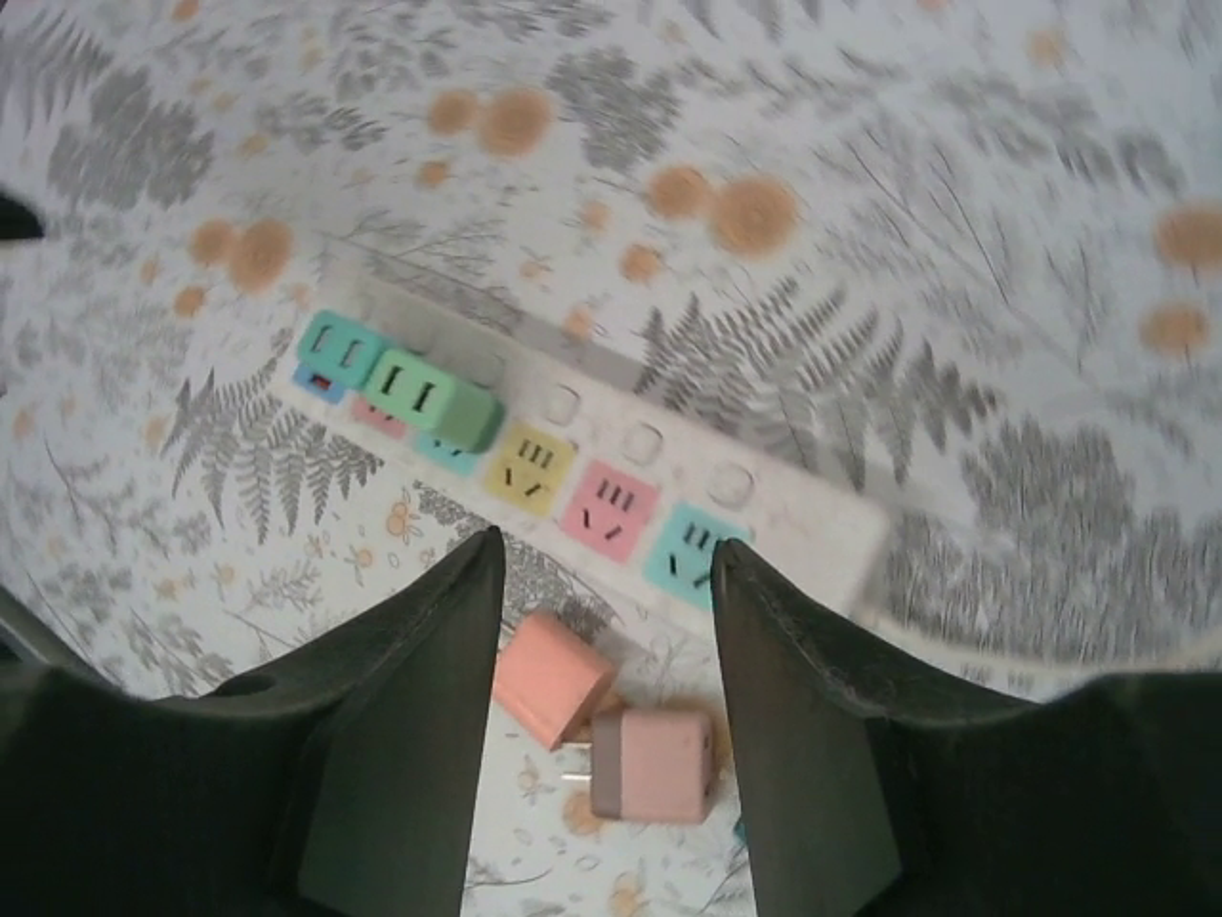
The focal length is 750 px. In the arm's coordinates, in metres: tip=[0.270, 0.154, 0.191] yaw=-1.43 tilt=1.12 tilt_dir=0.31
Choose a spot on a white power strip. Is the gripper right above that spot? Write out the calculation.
White power strip: pixel (634, 488)
Where the gripper would land: (759, 590)
Error right in the image ≈ -0.045 m
Error up in the image ≈ 0.041 m
Image right, in the arm's axes = (cos(yaw), sin(yaw)) = (cos(-1.43), sin(-1.43)) = (0.140, -0.990)
Image up, in the arm's axes = (-sin(yaw), cos(yaw)) = (0.990, 0.140)
Move = error right × image right + error up × image up = -0.045 × (0.140, -0.990) + 0.041 × (0.990, 0.140) = (0.034, 0.050) m
Target = tip + move = (0.270, 0.154) + (0.034, 0.050) = (0.304, 0.204) m
Distance to move = √(0.034² + 0.050²) = 0.060 m
Lined up (within 0.02 m)? 0.060 ≥ 0.02, so no
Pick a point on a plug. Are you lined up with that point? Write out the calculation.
Plug: pixel (652, 755)
Where the gripper would land: (759, 590)
Error right in the image ≈ -0.040 m
Error up in the image ≈ -0.064 m
Image right, in the arm's axes = (cos(yaw), sin(yaw)) = (cos(-1.43), sin(-1.43)) = (0.140, -0.990)
Image up, in the arm's axes = (-sin(yaw), cos(yaw)) = (0.990, 0.140)
Move = error right × image right + error up × image up = -0.040 × (0.140, -0.990) + (-0.064) × (0.990, 0.140) = (-0.069, 0.031) m
Target = tip + move = (0.270, 0.154) + (-0.069, 0.031) = (0.201, 0.185) m
Distance to move = √((-0.069)² + 0.031²) = 0.076 m
Lined up (within 0.02 m)? 0.076 ≥ 0.02, so no
